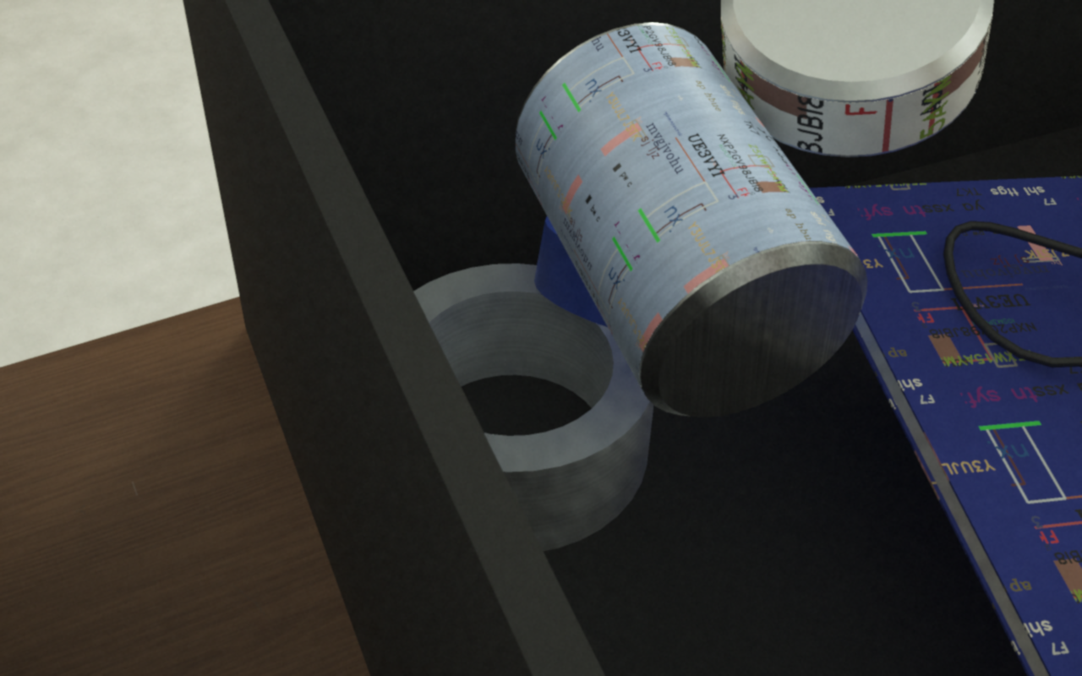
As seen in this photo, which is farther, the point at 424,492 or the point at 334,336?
the point at 334,336

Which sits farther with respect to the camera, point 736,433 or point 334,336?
point 736,433

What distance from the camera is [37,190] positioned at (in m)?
2.04

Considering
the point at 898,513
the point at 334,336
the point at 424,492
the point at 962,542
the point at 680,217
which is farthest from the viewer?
the point at 898,513

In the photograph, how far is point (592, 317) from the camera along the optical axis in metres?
0.47

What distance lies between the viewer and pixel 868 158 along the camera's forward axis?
652 mm

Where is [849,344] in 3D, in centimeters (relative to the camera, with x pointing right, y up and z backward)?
(13.4, -0.3, -58.1)

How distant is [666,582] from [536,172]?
16.3cm

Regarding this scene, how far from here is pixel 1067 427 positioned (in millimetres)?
441

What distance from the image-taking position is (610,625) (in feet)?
1.57

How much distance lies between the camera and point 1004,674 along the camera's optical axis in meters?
0.47

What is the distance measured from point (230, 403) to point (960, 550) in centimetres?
29.6

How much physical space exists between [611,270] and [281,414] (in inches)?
7.57

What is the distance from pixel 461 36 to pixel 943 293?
8.06 inches

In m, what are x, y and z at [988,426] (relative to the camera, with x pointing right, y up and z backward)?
(0.147, -0.029, -0.438)

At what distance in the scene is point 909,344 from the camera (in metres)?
0.46

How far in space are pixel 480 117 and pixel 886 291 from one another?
178 millimetres

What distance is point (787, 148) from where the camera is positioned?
62.6cm

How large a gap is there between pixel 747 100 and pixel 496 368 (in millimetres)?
176

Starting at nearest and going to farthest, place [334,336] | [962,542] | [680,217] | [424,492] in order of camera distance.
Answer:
1. [424,492]
2. [334,336]
3. [680,217]
4. [962,542]

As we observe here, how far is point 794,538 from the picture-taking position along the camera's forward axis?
1.660 feet

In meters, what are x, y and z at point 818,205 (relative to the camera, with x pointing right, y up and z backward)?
(0.081, 0.039, -0.392)
